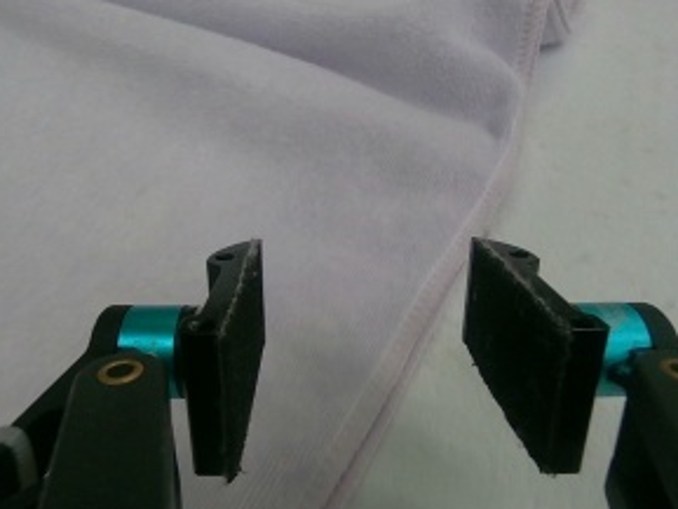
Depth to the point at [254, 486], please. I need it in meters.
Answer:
0.121 meters
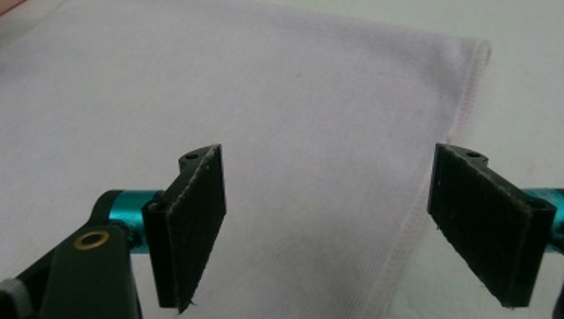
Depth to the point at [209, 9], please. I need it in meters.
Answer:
0.269 meters
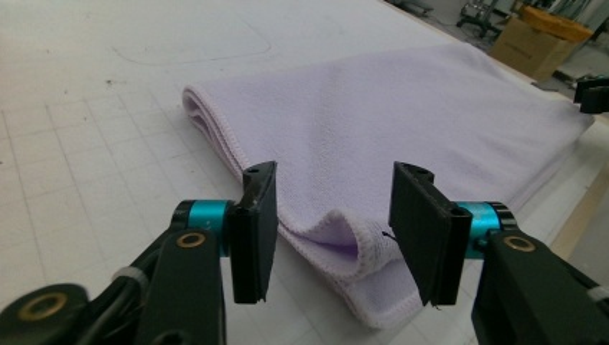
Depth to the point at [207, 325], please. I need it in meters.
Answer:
0.047 meters
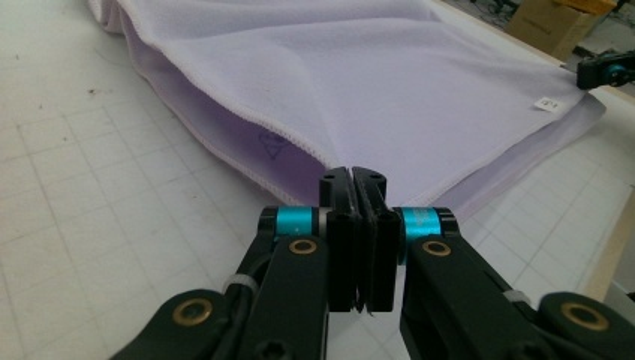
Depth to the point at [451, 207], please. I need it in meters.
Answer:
0.191 meters
